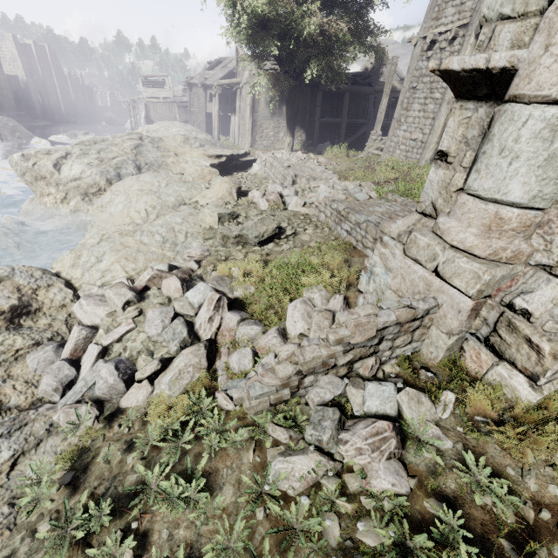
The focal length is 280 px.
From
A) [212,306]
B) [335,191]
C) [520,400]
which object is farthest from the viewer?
[335,191]

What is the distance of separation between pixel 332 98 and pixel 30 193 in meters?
23.3

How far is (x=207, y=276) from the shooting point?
5.39 metres

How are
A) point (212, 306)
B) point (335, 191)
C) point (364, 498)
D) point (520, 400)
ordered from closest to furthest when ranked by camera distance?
point (364, 498) → point (520, 400) → point (212, 306) → point (335, 191)

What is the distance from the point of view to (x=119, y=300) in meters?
4.35

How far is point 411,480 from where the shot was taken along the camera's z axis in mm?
2152

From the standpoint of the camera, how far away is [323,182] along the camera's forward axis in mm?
8727

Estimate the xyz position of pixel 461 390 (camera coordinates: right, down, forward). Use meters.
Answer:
(1.82, 1.11, 2.78)

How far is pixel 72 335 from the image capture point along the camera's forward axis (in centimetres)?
410

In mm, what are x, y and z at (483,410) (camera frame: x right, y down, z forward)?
(1856, 1191, 2533)

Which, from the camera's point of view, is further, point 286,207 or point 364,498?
point 286,207

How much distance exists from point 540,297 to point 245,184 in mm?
10032

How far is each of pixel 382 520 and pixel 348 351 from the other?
1259 millimetres

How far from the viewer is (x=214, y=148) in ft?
49.0

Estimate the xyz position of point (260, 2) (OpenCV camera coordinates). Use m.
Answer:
(-0.73, -10.79, 10.88)

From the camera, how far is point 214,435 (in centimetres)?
262

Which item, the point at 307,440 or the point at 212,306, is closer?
the point at 307,440

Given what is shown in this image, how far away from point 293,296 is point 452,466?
2632 mm

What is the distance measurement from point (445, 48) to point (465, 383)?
12953mm

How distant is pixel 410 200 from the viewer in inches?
257

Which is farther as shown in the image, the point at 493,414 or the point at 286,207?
the point at 286,207

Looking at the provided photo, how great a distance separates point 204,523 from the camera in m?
2.13

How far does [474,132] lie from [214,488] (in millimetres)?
4142
